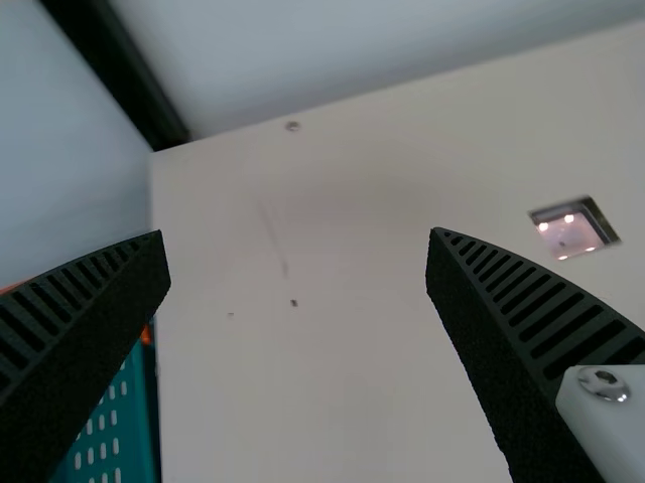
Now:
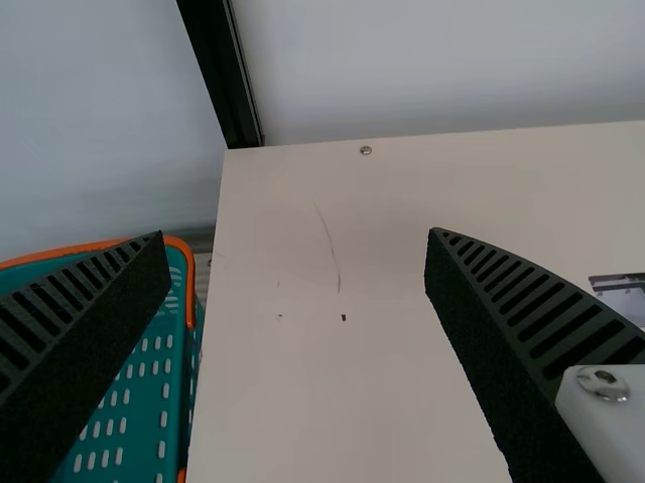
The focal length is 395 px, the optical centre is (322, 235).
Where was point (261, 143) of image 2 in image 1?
[185, 139]
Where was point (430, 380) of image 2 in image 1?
[389, 347]
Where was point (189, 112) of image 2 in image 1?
[105, 122]
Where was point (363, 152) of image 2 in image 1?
[291, 129]
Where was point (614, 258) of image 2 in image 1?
[552, 187]
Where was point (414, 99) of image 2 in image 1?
[334, 62]
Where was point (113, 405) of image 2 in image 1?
[103, 428]
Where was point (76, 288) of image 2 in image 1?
on the gripper
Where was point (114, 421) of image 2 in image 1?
[107, 444]
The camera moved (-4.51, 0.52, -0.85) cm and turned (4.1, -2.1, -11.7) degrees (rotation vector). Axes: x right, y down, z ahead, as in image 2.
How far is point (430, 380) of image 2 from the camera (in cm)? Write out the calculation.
Same point in image 1: (389, 347)
Lens distortion: small
Corrected for the turn = (389, 347) rotated by (-4.1, 2.1, 11.7) degrees = (378, 392)
Disparity in x = 378 - 430 = -52 px
Pixels from centre = 378 - 322 = 56 px
Depth = (focal length * move right - pixels from centre * move ahead) / disparity = (395 * (-4.51) - 56 * (-0.85)) / (-52) = (-1781.45 - (-47.6)) / (-52) = -1733.85 / (-52) = 33.3 cm
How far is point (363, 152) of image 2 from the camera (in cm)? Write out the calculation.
Same point in image 1: (291, 129)
Lens distortion: small
Corrected for the turn = (291, 129) rotated by (-4.1, 2.1, 11.7) degrees = (325, 156)
Disparity in x = 325 - 363 = -38 px
Pixels from centre = 325 - 322 = 3 px
Depth = (focal length * move right - pixels from centre * move ahead) / disparity = (395 * (-4.51) - 3 * (-0.85)) / (-38) = (-1781.45 - (-2.55)) / (-38) = -1778.9 / (-38) = 46.8 cm
